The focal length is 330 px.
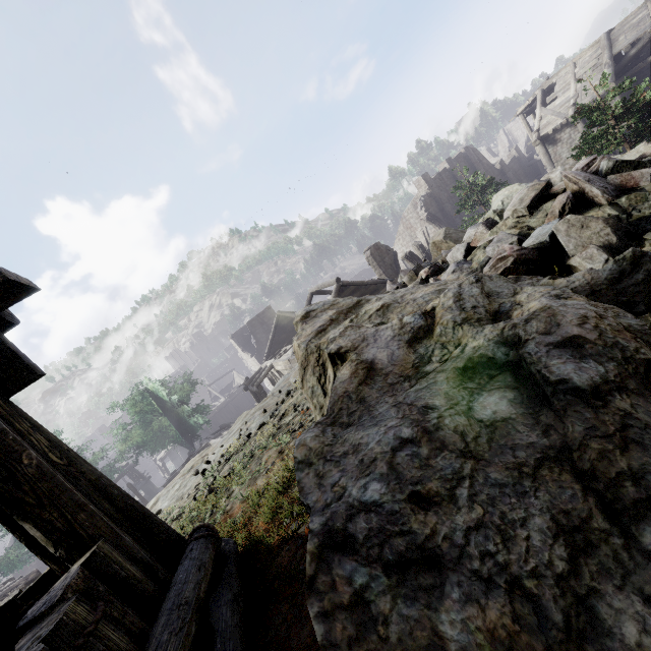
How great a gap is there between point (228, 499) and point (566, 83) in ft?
115

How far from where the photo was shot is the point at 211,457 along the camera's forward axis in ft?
25.0

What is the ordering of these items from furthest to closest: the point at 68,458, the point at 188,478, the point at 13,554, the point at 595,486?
the point at 13,554 → the point at 188,478 → the point at 68,458 → the point at 595,486

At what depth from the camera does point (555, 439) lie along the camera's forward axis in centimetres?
144

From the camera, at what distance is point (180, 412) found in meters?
28.8

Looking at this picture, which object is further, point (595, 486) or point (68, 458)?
point (68, 458)

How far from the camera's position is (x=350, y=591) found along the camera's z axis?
107 cm

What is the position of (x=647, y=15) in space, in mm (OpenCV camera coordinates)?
(20631, -19849, 20859)

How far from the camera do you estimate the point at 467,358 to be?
6.69ft

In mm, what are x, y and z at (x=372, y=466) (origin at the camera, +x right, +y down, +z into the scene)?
(211, 630, 1455)

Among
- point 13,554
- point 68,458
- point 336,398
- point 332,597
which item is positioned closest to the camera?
point 332,597

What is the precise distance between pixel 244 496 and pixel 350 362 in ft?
8.73

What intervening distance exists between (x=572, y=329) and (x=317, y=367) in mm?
2063

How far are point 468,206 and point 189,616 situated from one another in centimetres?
2683

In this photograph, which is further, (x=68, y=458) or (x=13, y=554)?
(x=13, y=554)

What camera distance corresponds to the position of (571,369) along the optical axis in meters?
1.59

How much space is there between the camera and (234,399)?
162 ft

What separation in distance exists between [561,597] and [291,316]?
32.9 m

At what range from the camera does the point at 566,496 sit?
1.24 m

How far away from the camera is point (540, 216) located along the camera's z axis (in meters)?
4.42

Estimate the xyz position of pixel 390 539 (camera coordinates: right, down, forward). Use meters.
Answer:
(0.23, 0.77, 1.17)

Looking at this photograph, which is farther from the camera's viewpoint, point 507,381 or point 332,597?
point 507,381

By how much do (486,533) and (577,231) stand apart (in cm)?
353
